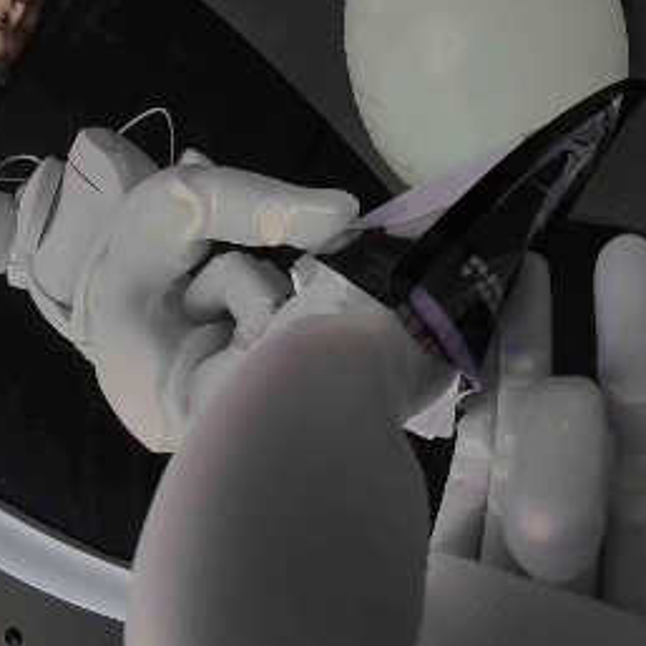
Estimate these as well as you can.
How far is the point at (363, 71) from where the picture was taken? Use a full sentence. The range from the camera to the point at (363, 71) is 16.0cm.
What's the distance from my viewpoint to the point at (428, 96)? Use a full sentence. Judging by eye, the point at (428, 96) is 13.4cm from the camera.
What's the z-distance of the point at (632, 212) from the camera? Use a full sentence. The point at (632, 212) has a depth from the camera of 23.0cm.
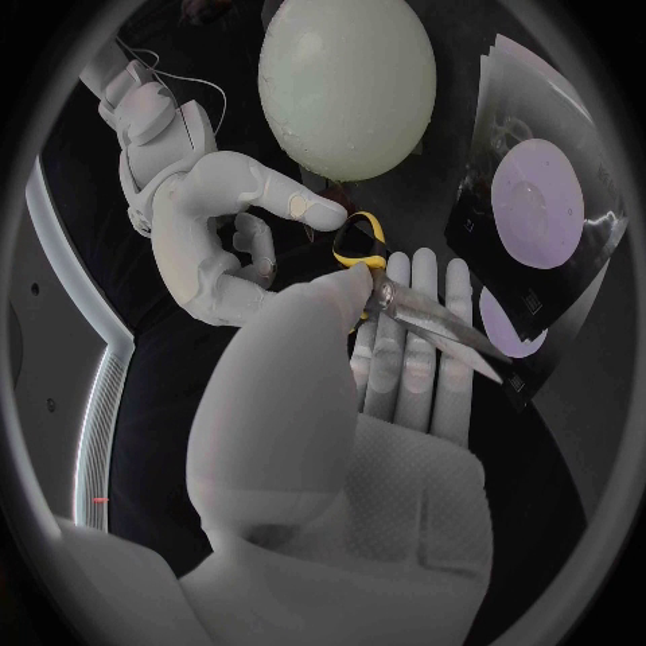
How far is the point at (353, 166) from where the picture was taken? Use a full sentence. The range from the camera to the point at (353, 166) is 13.3cm.
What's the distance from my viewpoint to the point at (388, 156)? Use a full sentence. Judging by eye, the point at (388, 156) is 12.3cm from the camera.
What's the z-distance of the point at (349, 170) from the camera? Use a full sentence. The point at (349, 170) has a depth from the camera of 13.8cm.
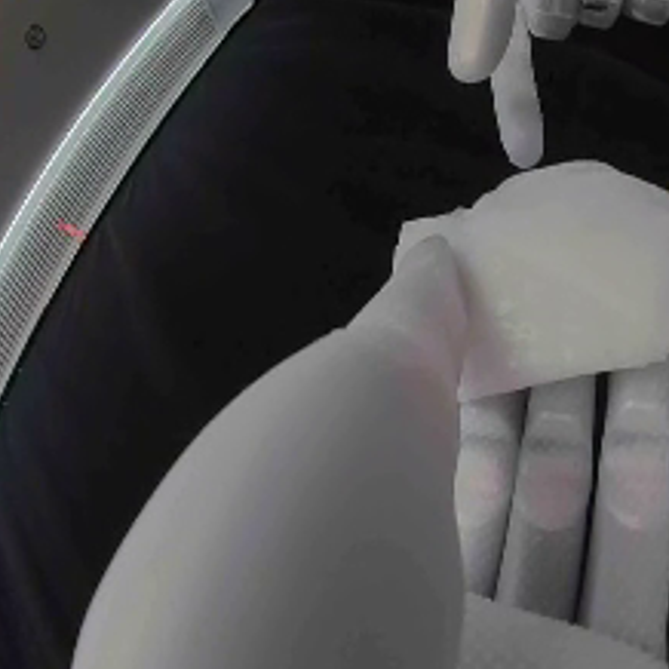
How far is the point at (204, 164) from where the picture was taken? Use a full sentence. The range from the camera to the point at (204, 164) is 104.8cm.
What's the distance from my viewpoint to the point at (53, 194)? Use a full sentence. Judging by eye, the point at (53, 194) is 103.9cm from the camera.
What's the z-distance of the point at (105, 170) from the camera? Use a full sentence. The point at (105, 170) has a depth from the camera of 113.6cm.
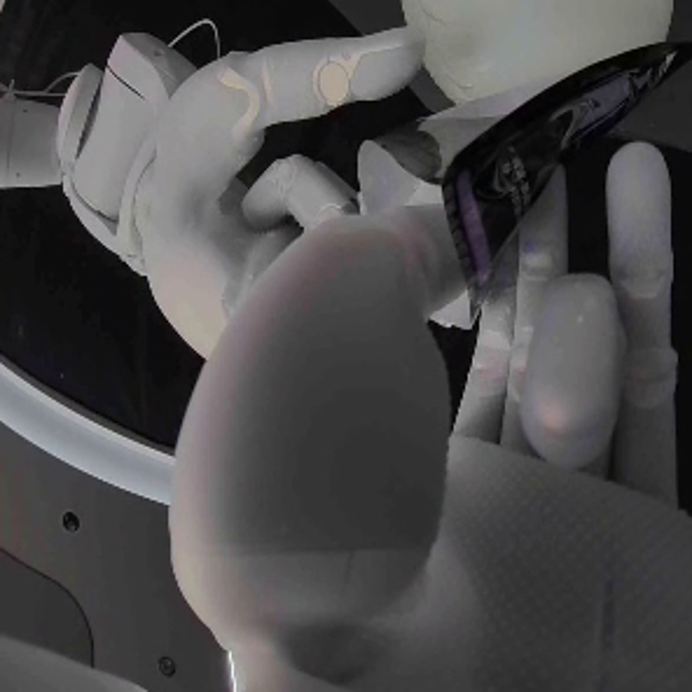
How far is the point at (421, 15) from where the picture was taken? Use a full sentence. The range from the camera to the point at (421, 15) is 11.8cm.
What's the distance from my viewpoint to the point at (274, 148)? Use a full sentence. Judging by eye, the point at (274, 148) is 97.4cm from the camera.
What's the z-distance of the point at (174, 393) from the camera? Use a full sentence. The point at (174, 393) has a depth from the camera of 131.5cm.
